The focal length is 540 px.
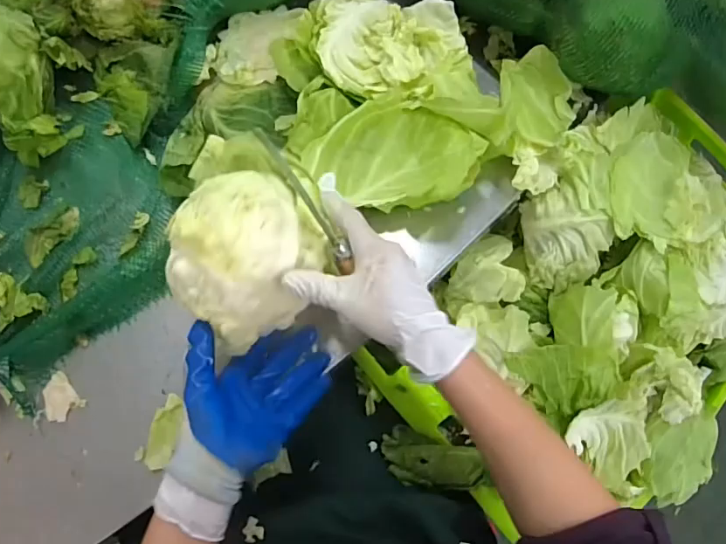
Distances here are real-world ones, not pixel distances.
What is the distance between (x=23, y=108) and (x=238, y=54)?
0.270 meters

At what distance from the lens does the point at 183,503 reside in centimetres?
37.3

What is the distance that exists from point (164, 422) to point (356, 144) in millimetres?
333

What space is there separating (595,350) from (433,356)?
248 mm

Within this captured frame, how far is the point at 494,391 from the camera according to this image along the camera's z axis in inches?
14.91

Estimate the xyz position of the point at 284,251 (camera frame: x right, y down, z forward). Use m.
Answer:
(-0.059, -0.015, 0.402)

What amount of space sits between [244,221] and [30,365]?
1.065 ft

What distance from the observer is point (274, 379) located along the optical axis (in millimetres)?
472

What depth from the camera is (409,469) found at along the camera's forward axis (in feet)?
1.741

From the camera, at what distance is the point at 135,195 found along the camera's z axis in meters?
0.555

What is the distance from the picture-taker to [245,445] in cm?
41.2

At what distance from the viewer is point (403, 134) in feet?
1.731

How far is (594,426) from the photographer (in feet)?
1.867

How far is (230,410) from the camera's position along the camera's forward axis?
42.4cm

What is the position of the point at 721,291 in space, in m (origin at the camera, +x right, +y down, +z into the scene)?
(0.452, 0.036, 0.562)

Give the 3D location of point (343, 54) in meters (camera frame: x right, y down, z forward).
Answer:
(-0.016, -0.234, 0.548)

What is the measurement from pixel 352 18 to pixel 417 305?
13.65 inches
